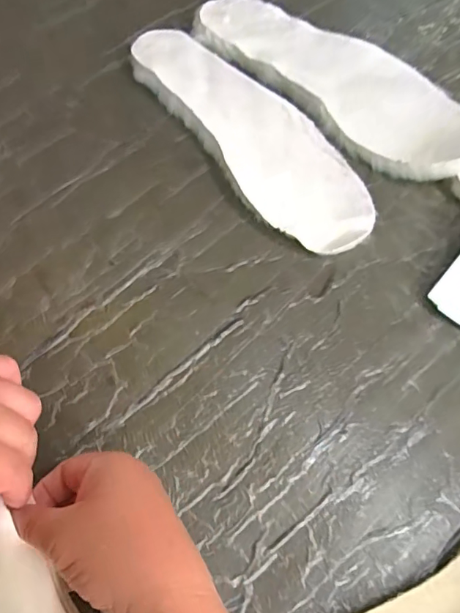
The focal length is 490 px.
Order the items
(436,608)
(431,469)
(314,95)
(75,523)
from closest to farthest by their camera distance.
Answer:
(75,523), (436,608), (431,469), (314,95)

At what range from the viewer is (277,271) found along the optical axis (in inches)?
15.68

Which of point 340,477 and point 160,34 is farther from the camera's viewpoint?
point 160,34

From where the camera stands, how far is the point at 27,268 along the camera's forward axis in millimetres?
365

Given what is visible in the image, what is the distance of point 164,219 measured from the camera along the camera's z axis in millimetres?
405

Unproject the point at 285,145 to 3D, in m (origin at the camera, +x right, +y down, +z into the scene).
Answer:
(0.040, -0.130, 0.434)

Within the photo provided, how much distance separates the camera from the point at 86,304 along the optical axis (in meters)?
0.361

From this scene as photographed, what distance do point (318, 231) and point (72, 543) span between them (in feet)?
0.958

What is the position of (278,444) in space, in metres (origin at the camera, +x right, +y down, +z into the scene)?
(0.031, 0.097, 0.335)

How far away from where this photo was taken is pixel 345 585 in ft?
0.986

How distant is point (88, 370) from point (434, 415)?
0.800 ft

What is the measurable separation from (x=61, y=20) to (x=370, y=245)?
36.2 cm

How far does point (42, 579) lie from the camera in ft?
0.763

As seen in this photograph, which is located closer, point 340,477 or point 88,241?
point 340,477

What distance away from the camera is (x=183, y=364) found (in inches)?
13.78

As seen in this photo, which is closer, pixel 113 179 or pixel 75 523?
pixel 75 523

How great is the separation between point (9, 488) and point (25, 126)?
0.327 metres

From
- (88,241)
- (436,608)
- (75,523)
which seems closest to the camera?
(75,523)

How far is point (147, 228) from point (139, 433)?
16.8 centimetres

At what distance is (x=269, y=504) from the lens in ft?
1.035

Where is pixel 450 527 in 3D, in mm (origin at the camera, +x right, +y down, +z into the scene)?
(138, 144, 326)

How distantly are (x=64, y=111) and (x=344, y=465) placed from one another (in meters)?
0.369

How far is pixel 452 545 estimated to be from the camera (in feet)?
1.049
